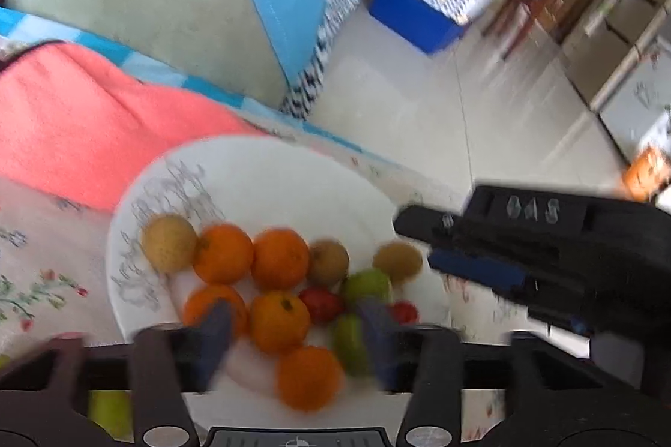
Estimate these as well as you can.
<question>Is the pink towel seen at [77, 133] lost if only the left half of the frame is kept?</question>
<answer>no</answer>
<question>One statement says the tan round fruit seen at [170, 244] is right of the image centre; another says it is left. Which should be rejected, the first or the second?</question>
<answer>the first</answer>
